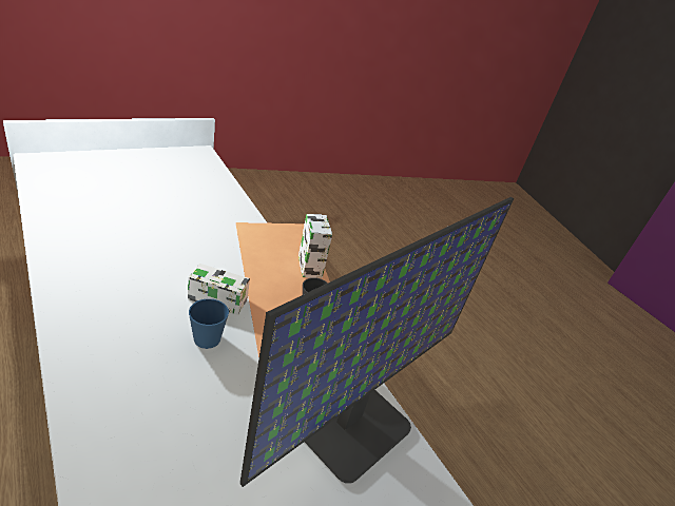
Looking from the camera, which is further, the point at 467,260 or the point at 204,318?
the point at 204,318

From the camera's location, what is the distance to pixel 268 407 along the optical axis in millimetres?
696

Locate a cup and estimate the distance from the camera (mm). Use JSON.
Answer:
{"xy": [208, 315], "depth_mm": 1184}

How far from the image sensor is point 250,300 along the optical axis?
1.316 m

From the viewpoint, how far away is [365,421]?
1066mm

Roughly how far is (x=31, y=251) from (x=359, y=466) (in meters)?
1.018

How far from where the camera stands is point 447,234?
0.825 meters

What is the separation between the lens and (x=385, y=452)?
1.014 metres

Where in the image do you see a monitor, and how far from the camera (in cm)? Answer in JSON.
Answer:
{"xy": [360, 349], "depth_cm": 82.4}

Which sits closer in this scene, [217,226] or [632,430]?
[217,226]

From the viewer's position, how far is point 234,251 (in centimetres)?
148.2

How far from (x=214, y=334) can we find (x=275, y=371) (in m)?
0.516

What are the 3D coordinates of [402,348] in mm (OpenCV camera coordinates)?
(130, 191, 982)

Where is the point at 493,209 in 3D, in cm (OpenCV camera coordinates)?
(29.2, -8.2, 91.9)

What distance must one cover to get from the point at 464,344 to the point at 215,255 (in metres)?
1.530

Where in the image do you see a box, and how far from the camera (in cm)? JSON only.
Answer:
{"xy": [314, 246], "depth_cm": 137.9}

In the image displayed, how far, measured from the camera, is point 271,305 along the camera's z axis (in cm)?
131.9

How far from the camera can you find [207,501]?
877mm

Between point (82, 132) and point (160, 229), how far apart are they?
0.573m

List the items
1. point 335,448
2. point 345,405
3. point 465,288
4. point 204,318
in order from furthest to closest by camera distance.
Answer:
point 204,318
point 465,288
point 335,448
point 345,405
